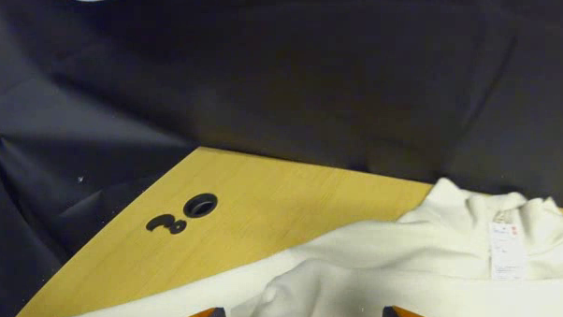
What's the depth of the tabletop seen at 253,206 in this frame? Measure in cm.
40.6
Give a pixel on a can, and its distance along the optical axis in cm.
Not in this picture.
